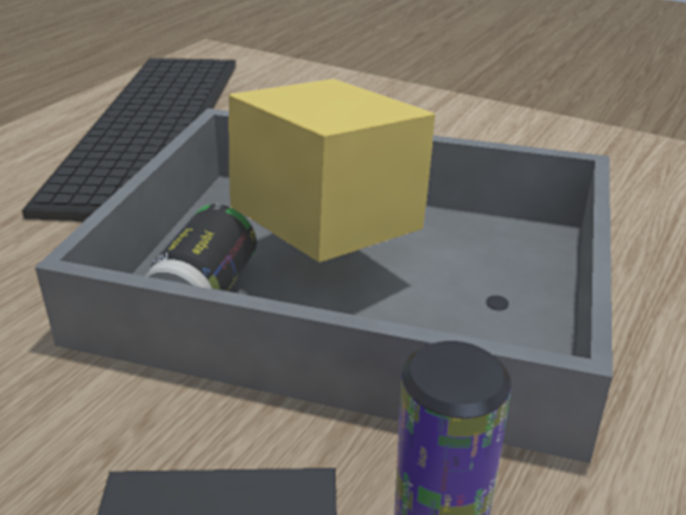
<question>How much greater is the camera distance to the keyboard at (130, 134) than to the can at (448, 455)?</question>
<answer>About 497 millimeters.</answer>
<question>the box at (329, 165) or pixel (134, 140) nearer to camera</question>
<answer>The box at (329, 165).</answer>
<question>Is pixel (131, 143) out past 2000 millimeters from the camera?</question>
<answer>No.</answer>
<question>Which is more close to camera, pixel (579, 122) or pixel (250, 505)?</question>
<answer>Pixel (250, 505).</answer>
<question>In this picture, how far from the camera is pixel (183, 441)?</question>
<answer>About 510 millimeters.</answer>
<question>What's the z-distance of pixel (558, 370) from the camera?</question>
<answer>About 464 millimeters.</answer>
<question>What's the z-distance of pixel (559, 130) from the camera?</question>
<answer>About 914 millimeters.</answer>
